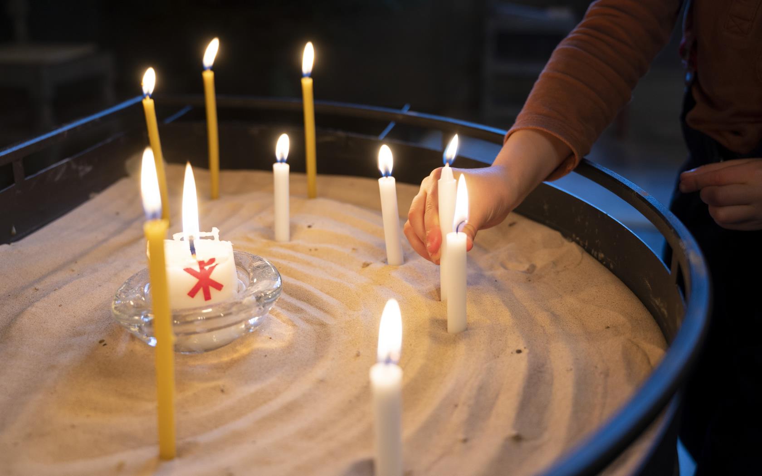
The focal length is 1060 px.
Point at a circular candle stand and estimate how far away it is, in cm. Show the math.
Position in the image: (209, 317)
Edges: (117, 321), (279, 295)
Span in the image = √((279 - 117)² + (321 - 295)²) = 164 px
Actual span ≈ 9.9 cm
Distance = focal length × actual span / span in the image = 1060 × 9.9 / 164 = 64.0 cm
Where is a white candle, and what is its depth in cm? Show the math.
Position in the image: (446, 207)
Edges: (441, 300), (456, 134)
Span in the image = √((456 - 441)² + (300 - 134)²) = 167 px
Actual span ≈ 10.7 cm
Distance = focal length × actual span / span in the image = 1060 × 10.7 / 167 = 67.9 cm
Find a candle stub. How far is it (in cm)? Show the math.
Position in the image: (457, 261)
Edges: (454, 332), (461, 174)
Span in the image = √((461 - 454)² + (332 - 174)²) = 158 px
Actual span ≈ 9.6 cm
Distance = focal length × actual span / span in the image = 1060 × 9.6 / 158 = 64.4 cm
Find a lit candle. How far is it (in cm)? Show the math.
Position in the image: (158, 304)
Edges: (149, 147), (170, 458)
Span in the image = √((170 - 149)² + (458 - 147)²) = 312 px
Actual span ≈ 15.9 cm
Distance = focal length × actual span / span in the image = 1060 × 15.9 / 312 = 54.0 cm
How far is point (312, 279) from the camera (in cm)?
74.7
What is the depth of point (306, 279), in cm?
74.7
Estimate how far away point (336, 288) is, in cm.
73.3
